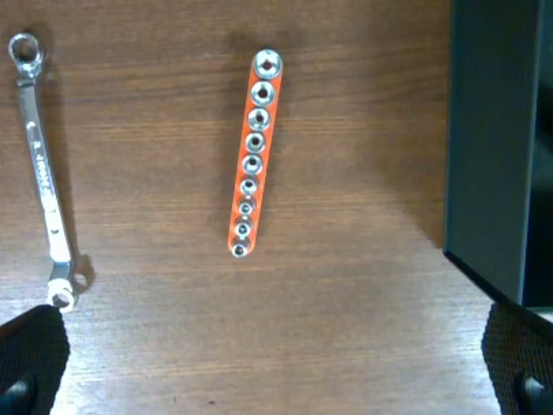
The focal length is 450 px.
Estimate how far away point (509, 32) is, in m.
0.201
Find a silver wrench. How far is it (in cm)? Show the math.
Location: (23, 48)
Endpoints: (22, 33), (65, 312)
Span in pixels = √((65 − 22)² + (312 − 33)²) = 282 px
Actual span ≈ 17.1 cm
Depth = focal length × actual span / span in pixels = 450 × 17.1 / 282 = 27.3 cm
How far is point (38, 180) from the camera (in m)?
0.261
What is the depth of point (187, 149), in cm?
26.7
